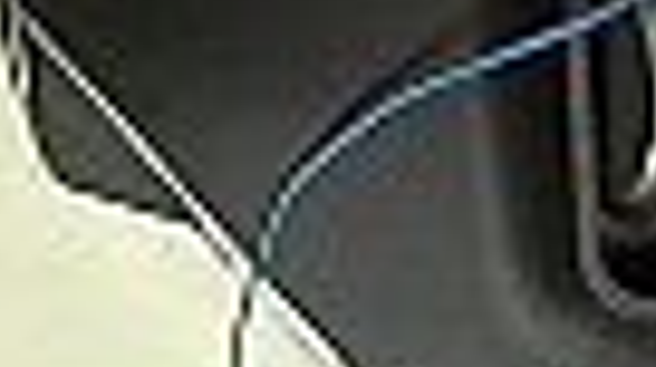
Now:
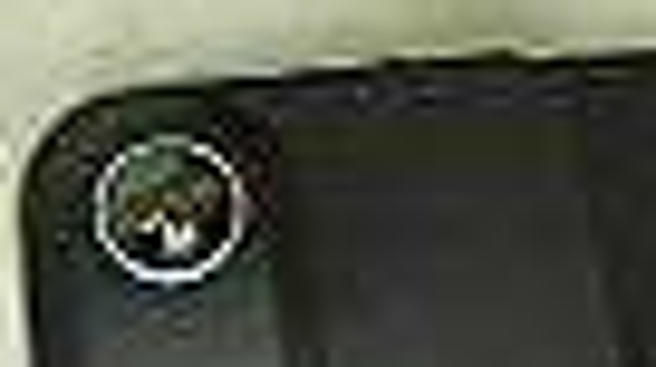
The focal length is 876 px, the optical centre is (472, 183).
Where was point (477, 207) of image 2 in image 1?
out of view
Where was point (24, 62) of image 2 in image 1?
out of view
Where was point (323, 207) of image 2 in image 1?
out of view
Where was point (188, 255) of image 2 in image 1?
out of view
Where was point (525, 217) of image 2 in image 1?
out of view
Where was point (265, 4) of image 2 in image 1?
out of view
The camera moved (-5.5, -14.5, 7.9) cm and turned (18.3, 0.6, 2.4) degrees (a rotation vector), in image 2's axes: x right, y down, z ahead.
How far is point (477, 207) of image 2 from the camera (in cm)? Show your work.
In image 1: out of view, so can't triangulate
Estimated depth ≈ 36.4 cm
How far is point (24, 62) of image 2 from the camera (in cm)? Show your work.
In image 1: out of view, so can't triangulate
Estimated depth ≈ 58.7 cm
